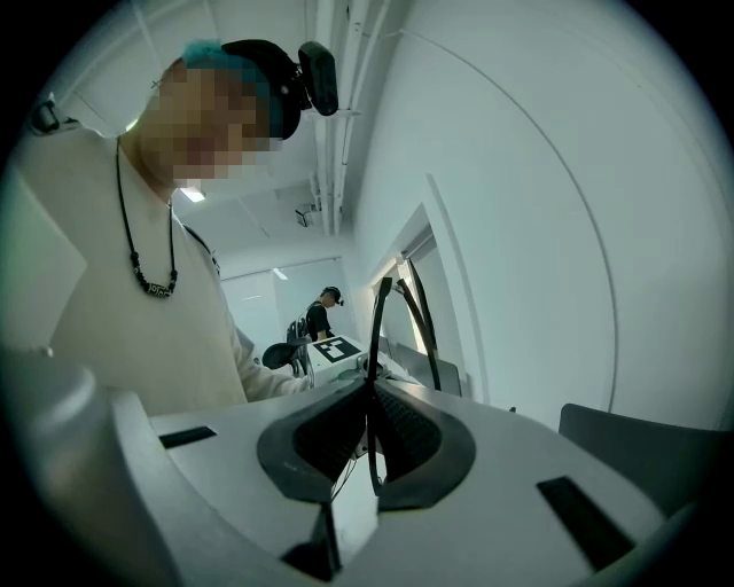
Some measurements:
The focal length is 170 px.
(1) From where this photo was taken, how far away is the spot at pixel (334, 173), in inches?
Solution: 66.5 inches.
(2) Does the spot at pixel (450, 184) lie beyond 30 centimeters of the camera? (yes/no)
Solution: yes
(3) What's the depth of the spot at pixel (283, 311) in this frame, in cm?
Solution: It's roughly 278.8 centimeters from the lens.
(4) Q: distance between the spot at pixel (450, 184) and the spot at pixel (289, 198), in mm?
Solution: approx 3183 millimeters
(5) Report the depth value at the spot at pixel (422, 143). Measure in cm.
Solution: It's roughly 67.7 centimeters from the lens.
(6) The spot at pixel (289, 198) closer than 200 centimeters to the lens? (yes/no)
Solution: no
